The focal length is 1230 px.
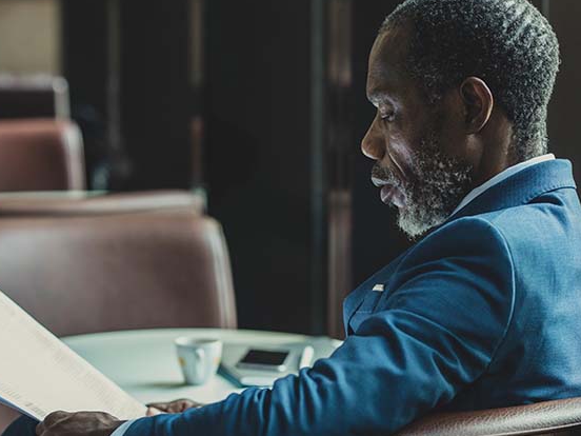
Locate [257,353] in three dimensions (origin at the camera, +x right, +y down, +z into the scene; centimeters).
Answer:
(-5, 22, 200)

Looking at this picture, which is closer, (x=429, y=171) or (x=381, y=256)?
(x=429, y=171)

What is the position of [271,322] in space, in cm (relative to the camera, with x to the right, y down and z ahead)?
(-7, 36, 422)

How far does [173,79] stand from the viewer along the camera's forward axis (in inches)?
237

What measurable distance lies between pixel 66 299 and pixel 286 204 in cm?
163

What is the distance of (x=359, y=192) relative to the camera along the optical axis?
266cm

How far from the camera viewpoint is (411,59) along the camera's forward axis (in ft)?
4.56

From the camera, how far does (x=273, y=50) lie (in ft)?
13.2

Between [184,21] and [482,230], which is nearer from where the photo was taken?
[482,230]

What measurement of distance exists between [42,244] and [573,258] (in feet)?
4.69

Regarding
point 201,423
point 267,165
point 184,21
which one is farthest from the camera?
point 184,21

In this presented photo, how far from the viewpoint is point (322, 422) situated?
47.8 inches

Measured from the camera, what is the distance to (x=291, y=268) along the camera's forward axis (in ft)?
13.6

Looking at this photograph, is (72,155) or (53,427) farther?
(72,155)

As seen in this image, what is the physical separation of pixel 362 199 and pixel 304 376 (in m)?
1.45

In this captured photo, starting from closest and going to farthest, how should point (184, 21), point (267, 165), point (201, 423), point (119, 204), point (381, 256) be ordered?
1. point (201, 423)
2. point (381, 256)
3. point (119, 204)
4. point (267, 165)
5. point (184, 21)

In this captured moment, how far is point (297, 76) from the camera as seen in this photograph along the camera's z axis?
396cm

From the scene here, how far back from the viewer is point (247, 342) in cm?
220

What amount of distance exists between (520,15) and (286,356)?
79 cm

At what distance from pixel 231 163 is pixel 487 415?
3019 millimetres

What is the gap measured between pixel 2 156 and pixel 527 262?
3301 millimetres

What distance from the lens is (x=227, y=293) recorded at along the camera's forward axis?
2.66m

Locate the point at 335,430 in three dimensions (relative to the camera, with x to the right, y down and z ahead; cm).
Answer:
(4, 21, 122)
